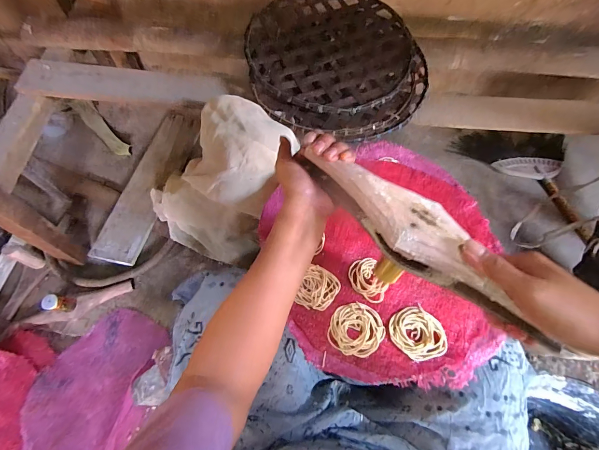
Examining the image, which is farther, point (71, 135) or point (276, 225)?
point (71, 135)

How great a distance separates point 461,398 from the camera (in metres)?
0.485

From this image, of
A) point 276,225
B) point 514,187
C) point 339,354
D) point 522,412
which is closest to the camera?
point 276,225

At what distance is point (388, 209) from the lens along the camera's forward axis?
32.3 centimetres

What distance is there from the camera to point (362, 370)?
1.359 ft

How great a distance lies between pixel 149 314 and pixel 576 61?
121.1cm

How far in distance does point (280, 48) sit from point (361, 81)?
7.85 inches

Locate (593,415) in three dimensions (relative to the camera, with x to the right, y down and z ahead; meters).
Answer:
(0.598, 0.388, 0.664)

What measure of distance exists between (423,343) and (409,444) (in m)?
0.171

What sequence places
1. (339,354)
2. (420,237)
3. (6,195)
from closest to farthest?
(420,237)
(339,354)
(6,195)

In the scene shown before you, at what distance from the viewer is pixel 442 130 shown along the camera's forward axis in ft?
3.743

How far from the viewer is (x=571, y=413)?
2.350ft

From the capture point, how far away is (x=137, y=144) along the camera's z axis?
3.524ft

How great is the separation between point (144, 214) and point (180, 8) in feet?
2.120

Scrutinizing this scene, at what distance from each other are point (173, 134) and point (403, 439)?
1023mm

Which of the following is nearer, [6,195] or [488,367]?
[488,367]

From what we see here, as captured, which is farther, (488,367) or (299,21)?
(299,21)

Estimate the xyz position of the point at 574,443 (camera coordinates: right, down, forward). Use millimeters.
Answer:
(611, 485, 725)

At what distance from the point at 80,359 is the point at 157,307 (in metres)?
0.203

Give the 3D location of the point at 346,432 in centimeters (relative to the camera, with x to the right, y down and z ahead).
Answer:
(7.3, 32.3, 50.1)

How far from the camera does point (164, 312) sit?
2.680 ft

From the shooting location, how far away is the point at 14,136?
62.0cm

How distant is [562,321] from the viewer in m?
0.247
